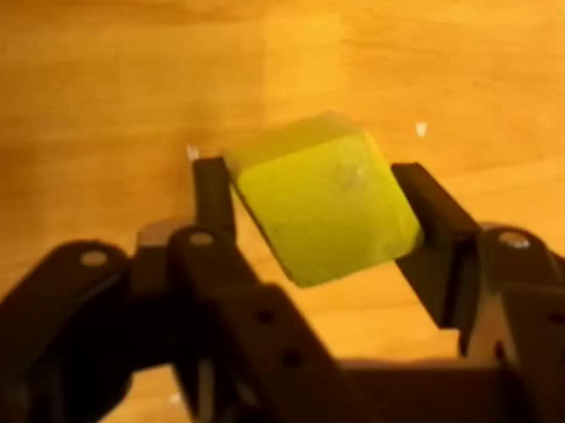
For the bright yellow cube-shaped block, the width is 3.0 centimeters.
